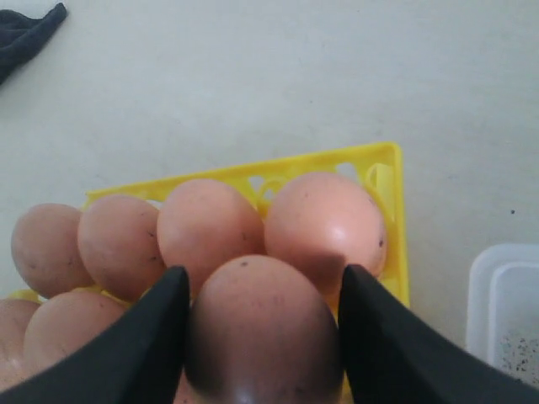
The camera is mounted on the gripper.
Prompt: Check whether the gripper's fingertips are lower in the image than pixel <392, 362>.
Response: no

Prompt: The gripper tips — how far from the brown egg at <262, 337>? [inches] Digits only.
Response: 1.1

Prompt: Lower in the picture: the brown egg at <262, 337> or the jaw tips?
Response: the brown egg at <262, 337>

